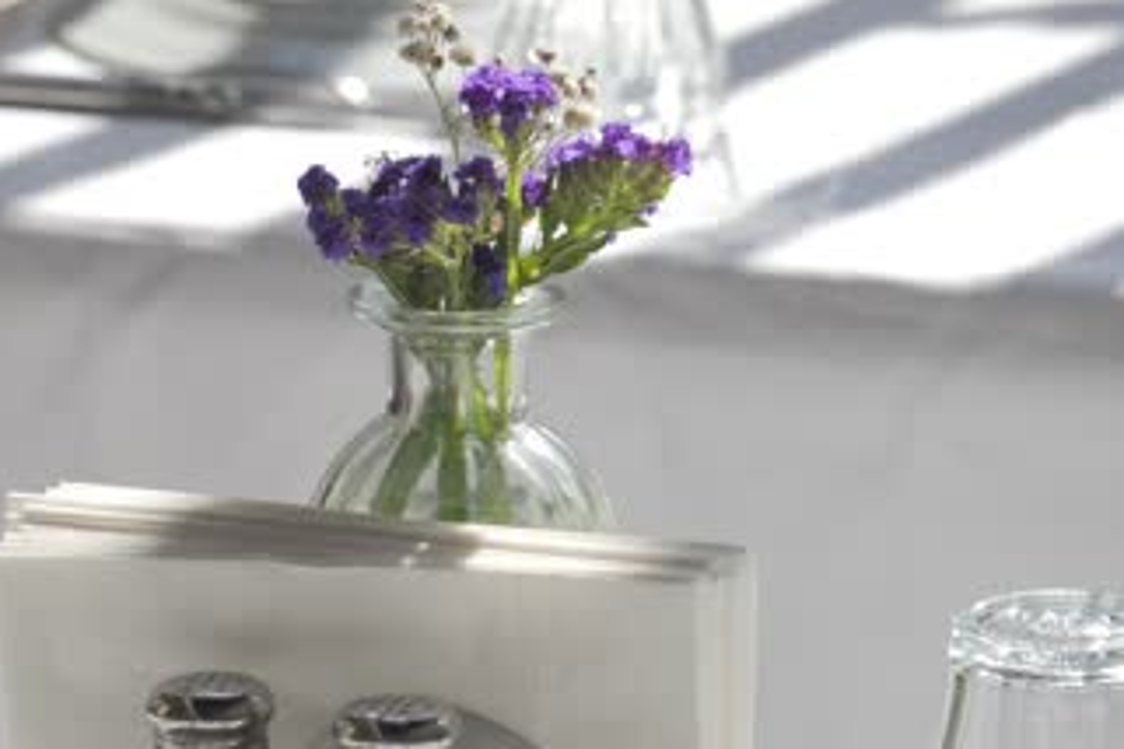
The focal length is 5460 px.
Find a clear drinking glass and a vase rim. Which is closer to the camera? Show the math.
Clear drinking glass: pixel (625, 12), depth ≈ 188.3 cm
Vase rim: pixel (456, 320), depth ≈ 129.0 cm
Comparison: 129.0 < 188.3
Closer to the camera: vase rim
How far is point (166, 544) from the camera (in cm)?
125.9
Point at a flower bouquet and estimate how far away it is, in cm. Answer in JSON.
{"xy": [481, 278], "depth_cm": 128.7}
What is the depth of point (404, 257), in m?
1.284
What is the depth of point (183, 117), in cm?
196.0
